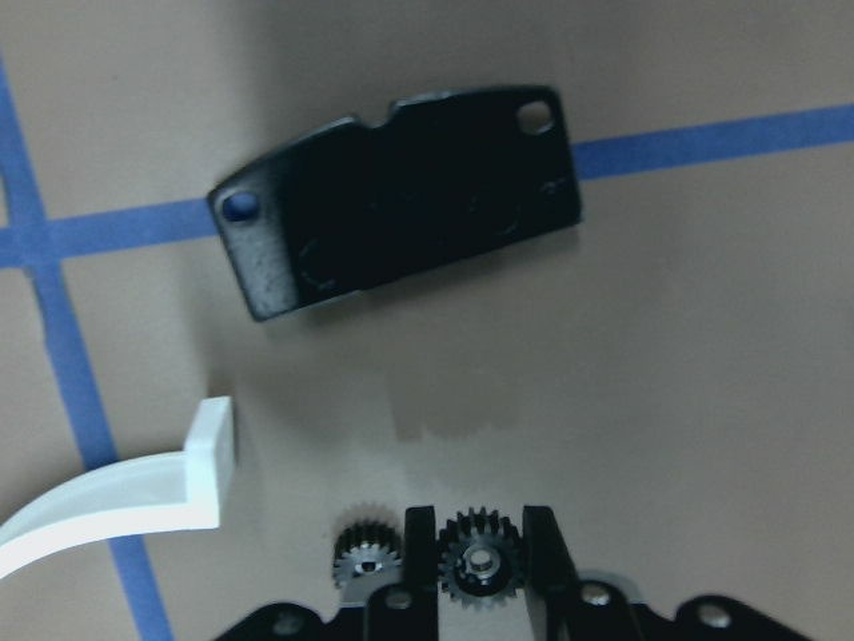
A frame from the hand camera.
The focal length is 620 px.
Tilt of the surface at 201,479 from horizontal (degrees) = 5
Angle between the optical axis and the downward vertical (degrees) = 17
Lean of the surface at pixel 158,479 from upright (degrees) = 8
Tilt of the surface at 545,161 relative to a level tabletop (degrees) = 2
